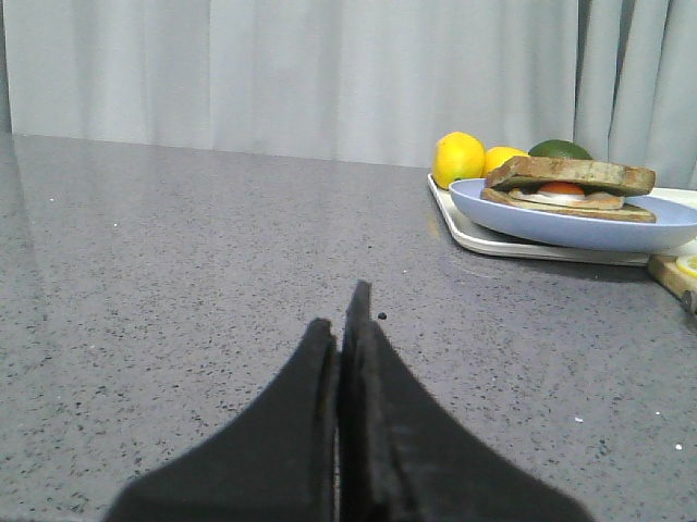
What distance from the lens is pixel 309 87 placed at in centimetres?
74.7

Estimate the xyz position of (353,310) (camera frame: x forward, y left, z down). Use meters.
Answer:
(0.131, -0.001, 0.018)

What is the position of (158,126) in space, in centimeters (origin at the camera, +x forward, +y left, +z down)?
(77.1, 27.4, -15.8)

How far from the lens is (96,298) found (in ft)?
1.120

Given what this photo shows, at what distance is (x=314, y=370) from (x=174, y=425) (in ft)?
0.556

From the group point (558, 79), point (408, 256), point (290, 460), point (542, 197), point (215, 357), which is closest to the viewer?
point (290, 460)

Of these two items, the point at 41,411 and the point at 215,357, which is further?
the point at 215,357

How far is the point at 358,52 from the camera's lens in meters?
0.728

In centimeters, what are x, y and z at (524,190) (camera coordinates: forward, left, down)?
(51.2, -16.7, -4.4)

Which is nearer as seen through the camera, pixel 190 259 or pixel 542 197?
pixel 190 259

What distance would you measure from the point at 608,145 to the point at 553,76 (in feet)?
0.446

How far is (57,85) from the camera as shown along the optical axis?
751 millimetres

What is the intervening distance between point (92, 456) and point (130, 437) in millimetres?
16

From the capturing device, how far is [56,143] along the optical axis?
75.4 cm

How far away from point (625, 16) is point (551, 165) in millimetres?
379

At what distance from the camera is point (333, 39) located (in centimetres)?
72.1

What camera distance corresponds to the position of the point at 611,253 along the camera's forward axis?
443 millimetres

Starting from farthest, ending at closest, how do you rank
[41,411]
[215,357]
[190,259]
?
1. [190,259]
2. [215,357]
3. [41,411]

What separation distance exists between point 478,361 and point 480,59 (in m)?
0.538

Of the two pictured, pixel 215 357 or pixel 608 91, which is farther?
pixel 608 91

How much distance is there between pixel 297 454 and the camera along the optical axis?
0.217 ft

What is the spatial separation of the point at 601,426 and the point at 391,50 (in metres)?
0.585

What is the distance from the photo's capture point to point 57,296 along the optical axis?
341mm
